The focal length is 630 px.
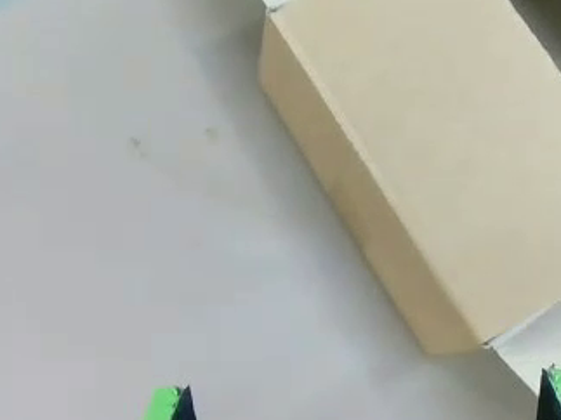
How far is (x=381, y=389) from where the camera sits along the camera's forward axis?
46.0 centimetres

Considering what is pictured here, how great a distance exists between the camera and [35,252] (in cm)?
42.8

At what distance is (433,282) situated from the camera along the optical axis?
38.6 centimetres

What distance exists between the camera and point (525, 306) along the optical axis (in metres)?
0.360

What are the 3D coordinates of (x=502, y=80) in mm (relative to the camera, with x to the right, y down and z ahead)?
(138, -81, 370)

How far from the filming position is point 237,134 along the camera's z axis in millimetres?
497

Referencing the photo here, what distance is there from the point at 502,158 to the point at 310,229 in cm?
17.0

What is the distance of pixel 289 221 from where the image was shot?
19.10 inches

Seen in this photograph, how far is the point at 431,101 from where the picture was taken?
1.256 ft

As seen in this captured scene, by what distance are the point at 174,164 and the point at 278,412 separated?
20.0 cm

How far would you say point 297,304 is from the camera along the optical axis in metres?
0.463

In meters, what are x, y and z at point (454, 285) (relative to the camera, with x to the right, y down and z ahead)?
(0.106, 0.046, 0.373)

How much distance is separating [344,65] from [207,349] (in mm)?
217

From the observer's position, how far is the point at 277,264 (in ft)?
1.539

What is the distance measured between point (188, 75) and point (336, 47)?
0.149 metres

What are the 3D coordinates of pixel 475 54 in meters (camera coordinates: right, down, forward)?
(0.122, -0.098, 0.376)

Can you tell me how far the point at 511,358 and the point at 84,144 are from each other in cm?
33.8

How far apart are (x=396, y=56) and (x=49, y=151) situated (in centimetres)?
26.1
